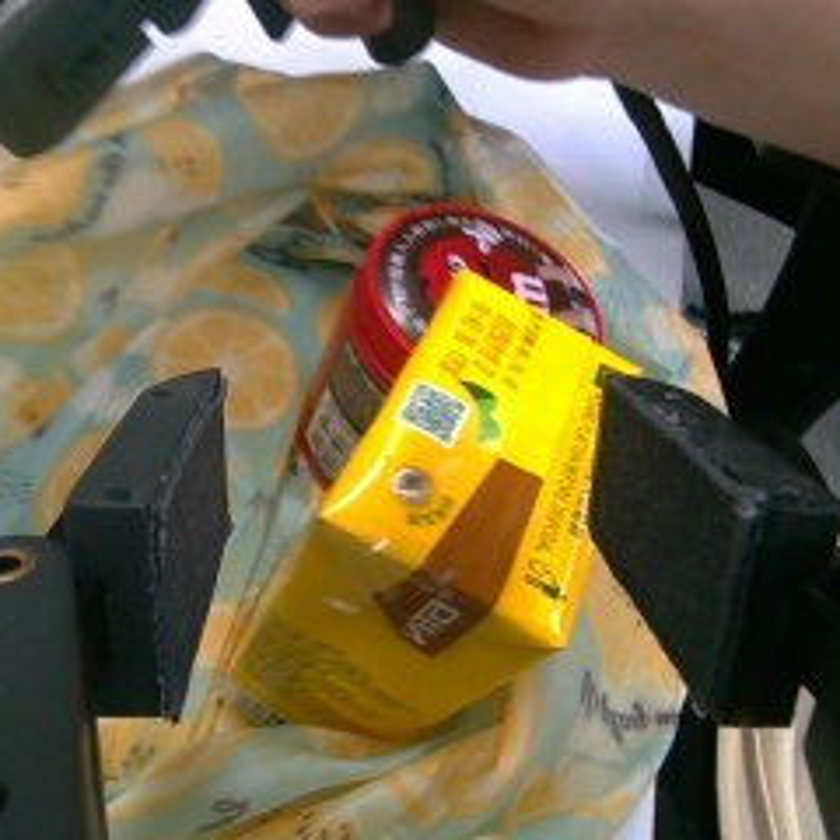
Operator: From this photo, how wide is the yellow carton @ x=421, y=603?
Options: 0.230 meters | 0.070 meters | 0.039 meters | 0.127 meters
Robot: 0.039 meters
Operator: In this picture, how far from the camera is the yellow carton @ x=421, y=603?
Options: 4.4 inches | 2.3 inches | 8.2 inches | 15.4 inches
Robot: 4.4 inches
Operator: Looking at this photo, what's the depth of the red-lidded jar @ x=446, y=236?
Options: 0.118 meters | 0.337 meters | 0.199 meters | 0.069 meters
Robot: 0.199 meters
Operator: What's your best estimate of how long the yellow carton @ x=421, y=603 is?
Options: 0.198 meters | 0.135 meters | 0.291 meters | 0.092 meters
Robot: 0.092 meters
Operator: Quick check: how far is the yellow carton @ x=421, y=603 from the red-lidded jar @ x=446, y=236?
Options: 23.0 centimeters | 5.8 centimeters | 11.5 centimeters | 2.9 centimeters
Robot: 11.5 centimeters
